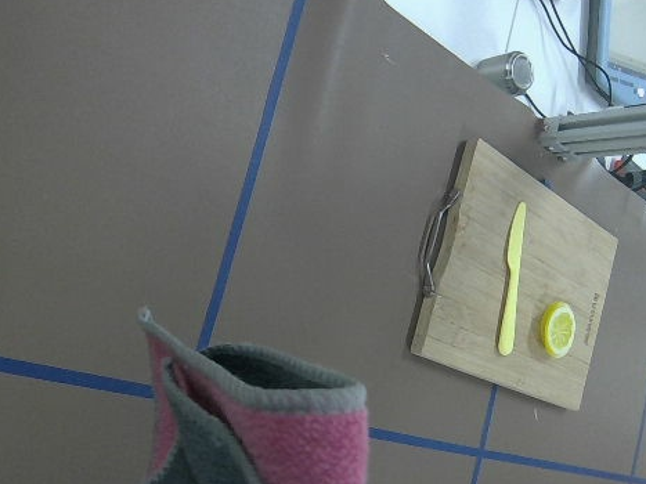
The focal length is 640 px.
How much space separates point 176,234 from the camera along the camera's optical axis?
49.4 cm

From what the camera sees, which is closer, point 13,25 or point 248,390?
point 248,390

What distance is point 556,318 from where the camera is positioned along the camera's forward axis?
0.775 meters

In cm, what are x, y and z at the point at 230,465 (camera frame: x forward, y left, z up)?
(13.3, 1.9, -4.7)

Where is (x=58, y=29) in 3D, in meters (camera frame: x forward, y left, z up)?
(0.435, 0.180, 0.145)

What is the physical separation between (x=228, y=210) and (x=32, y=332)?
17.9cm

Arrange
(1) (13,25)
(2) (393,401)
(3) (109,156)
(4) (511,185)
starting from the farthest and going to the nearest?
(4) (511,185) > (2) (393,401) > (3) (109,156) > (1) (13,25)

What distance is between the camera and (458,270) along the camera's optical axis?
0.686 meters

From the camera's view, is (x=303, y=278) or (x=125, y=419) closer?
(x=125, y=419)

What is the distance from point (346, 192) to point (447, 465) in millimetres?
332

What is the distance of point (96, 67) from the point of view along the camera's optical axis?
1.481 ft

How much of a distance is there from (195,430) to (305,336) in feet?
1.437

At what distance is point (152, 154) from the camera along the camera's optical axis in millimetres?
480

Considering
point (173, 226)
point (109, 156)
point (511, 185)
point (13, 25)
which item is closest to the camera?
point (13, 25)

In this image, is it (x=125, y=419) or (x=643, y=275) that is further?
(x=643, y=275)

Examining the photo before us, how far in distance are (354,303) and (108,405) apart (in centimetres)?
25.1

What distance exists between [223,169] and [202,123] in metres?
0.039

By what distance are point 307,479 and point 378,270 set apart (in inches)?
20.35

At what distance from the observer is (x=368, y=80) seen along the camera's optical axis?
0.618m

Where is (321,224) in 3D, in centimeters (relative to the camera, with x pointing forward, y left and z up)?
(58.6, 0.1, 1.6)

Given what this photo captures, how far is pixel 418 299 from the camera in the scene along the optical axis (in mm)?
670

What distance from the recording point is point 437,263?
67.8 centimetres

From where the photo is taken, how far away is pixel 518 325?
0.756m
